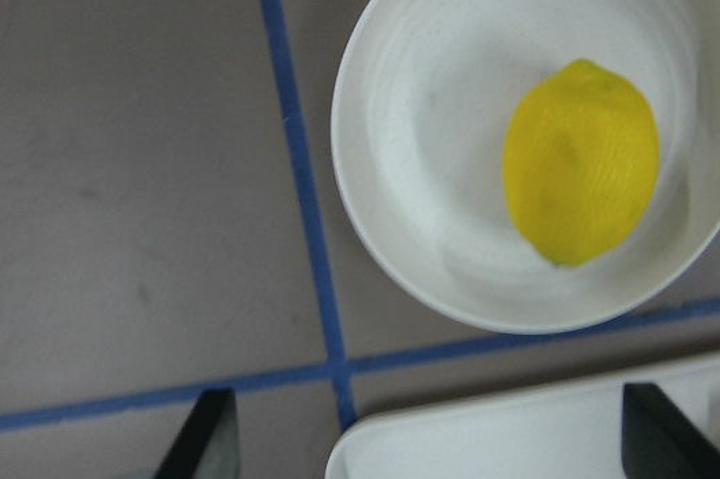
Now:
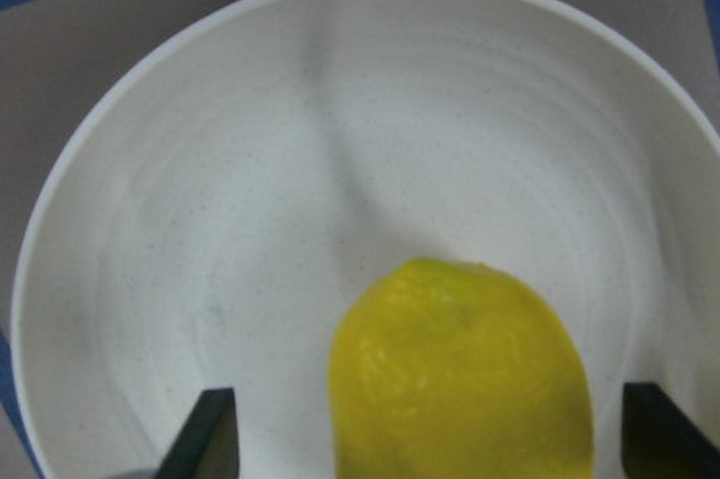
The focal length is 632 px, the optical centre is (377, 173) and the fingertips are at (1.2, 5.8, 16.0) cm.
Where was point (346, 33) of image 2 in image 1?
out of view
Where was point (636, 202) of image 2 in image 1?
[688, 68]
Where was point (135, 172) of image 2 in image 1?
[408, 1]
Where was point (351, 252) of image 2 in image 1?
[518, 72]
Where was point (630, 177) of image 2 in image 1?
[687, 52]
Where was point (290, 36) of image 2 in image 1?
out of view
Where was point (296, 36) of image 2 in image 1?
out of view
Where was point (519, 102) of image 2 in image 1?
out of view
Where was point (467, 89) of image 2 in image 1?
out of view
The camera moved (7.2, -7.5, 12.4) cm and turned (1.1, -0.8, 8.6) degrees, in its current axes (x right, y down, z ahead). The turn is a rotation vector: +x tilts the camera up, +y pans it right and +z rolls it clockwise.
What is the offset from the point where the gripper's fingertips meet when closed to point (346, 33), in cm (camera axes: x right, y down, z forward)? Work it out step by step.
Same point in image 1: out of view, so can't triangulate
Depth by eye: about 16.1 cm
Right of the camera = (x - centre x) * depth / focal length = (346 - 377) * 16.1 / 632 = -0.8 cm
Down from the camera = (y - centre y) * depth / focal length = (33 - 173) * 16.1 / 632 = -3.6 cm
From the fingertips = (right, down, depth) - fingertips = (-0.8, -3.6, 16.1) - (1.2, 5.8, 16.0) = (-2.0, -9.4, 0.1) cm
Is that point where the fingertips would close? no
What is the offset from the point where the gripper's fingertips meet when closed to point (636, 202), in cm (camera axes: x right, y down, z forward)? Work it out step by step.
Same point in image 1: (688, 68)
Lens distortion: small
Corrected for the turn = (688, 68) rotated by (-1.1, 0.8, -8.6) degrees = (679, 34)
Shift in y = 34 - 202 = -168 px
Pixels from centre = 34 - 173 = -139 px
Depth = (focal length * move down - pixels from centre * move ahead) / shift = (632 * (-7.5) - (-139) * 12.4) / (-168) = (-4740 - (-1723.6)) / (-168) = -3016.4 / (-168) = 18.0 cm
Right of the camera = (x - centre x) * depth / focal length = (636 - 377) * 18.0 / 632 = 7.4 cm
Down from the camera = (y - centre y) * depth / focal length = (202 - 173) * 18.0 / 632 = 0.8 cm
From the fingertips = (right, down, depth) - fingertips = (7.4, 0.8, 18.0) - (1.2, 5.8, 16.0) = (6.2, -5.0, 2.0) cm
Is that point where the fingertips would close? no
